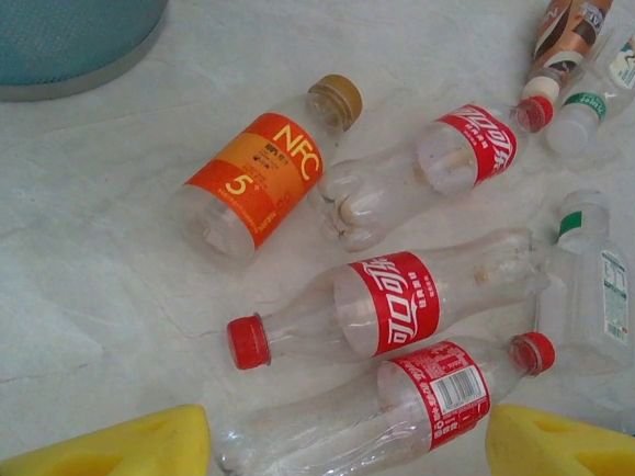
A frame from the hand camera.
<question>If this picture were rotated 90 degrees counterclockwise, which of the orange-label bottle seen at (x=261, y=174) or the white-capped bottle seen at (x=584, y=306) would be further left?</question>
<answer>The orange-label bottle.</answer>
<question>Judged from the camera's view, is the sentence 'the orange-label bottle seen at (x=261, y=174) is not on the gripper's left' true or false?</question>
<answer>False.</answer>
<question>A horizontal scan of the image sees the white-capped bottle seen at (x=584, y=306) before the orange-label bottle seen at (x=261, y=174). At which edge, right or left, does the scan finish?</question>
<answer>Left.</answer>
<question>Should the camera pan left to bring the white-capped bottle seen at (x=584, y=306) to the centre of the shot?</question>
<answer>No.</answer>
